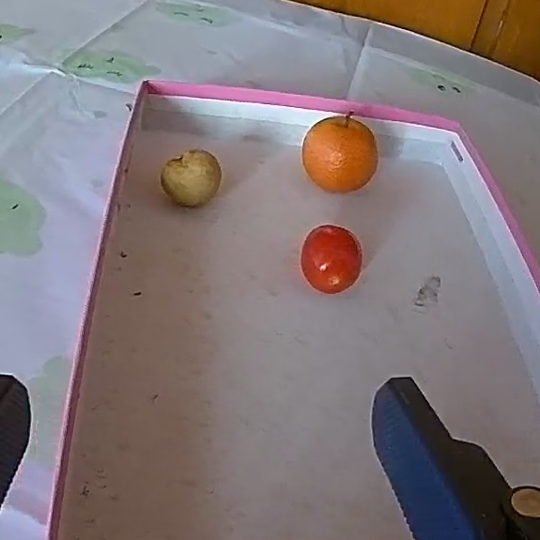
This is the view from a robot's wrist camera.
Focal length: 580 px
[request] Cropping away the lower part of the picture bit by bit, which of the red tomato at (x=331, y=259) or the pale green fruit at (x=191, y=177) is the last to remain?
[reply] the pale green fruit
[request] Loading items starting from the right side of the image, is the red tomato at (x=331, y=259) loaded before or after the pale green fruit at (x=191, y=177)?
[reply] before
[request] From the camera's view, a person staring at the red tomato at (x=331, y=259) hears 'look at the pale green fruit at (x=191, y=177)'. Which way do they turn, right or left?
[reply] left
[request] Where should a robot be, right or left of the pink-rimmed tray at (x=392, y=356), to pull it away from the side edge of the picture it's nearest?
[reply] left
[request] If the image is revealed gradually from the bottom up, which of the pale green fruit at (x=191, y=177) or the red tomato at (x=331, y=259) appears last?
[reply] the pale green fruit
